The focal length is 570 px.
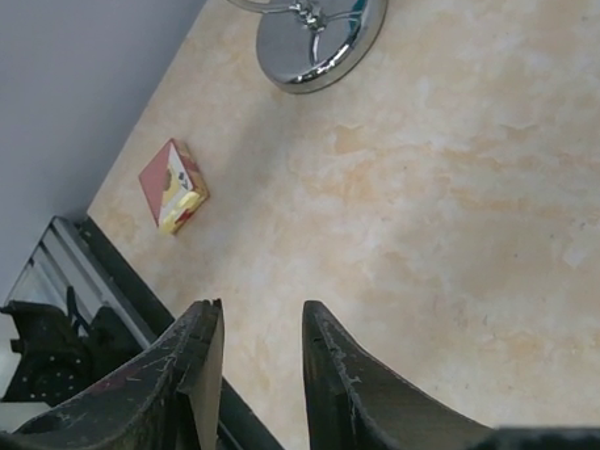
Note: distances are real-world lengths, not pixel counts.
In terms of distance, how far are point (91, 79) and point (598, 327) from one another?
0.64 meters

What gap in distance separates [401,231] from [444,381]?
0.391ft

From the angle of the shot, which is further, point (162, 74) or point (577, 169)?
point (162, 74)

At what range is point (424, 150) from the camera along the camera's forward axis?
1.519 feet

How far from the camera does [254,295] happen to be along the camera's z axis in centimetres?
52.5

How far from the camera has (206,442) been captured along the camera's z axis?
0.11 m

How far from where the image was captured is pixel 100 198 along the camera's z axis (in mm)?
736

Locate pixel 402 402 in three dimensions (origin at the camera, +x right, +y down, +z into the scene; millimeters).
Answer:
(15, 26, 82)

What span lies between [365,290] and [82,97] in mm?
490

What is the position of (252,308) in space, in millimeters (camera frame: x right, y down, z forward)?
(-44, 78, 522)

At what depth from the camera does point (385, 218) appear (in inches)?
18.35

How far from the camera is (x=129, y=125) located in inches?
31.28

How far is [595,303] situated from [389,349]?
5.66 inches

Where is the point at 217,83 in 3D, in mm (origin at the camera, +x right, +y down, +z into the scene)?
(-96, -163, 653)

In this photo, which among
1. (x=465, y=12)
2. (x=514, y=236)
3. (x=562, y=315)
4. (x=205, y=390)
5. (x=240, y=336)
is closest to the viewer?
(x=205, y=390)

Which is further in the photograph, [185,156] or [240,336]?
[185,156]

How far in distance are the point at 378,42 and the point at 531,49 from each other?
0.14 meters

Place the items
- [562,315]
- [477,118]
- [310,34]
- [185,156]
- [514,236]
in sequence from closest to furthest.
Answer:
[562,315]
[514,236]
[477,118]
[310,34]
[185,156]

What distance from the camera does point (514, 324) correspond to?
382mm

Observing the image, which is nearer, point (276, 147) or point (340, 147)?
point (340, 147)

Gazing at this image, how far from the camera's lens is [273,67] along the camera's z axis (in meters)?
0.58

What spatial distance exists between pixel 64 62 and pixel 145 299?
0.32 metres

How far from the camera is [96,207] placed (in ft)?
2.41
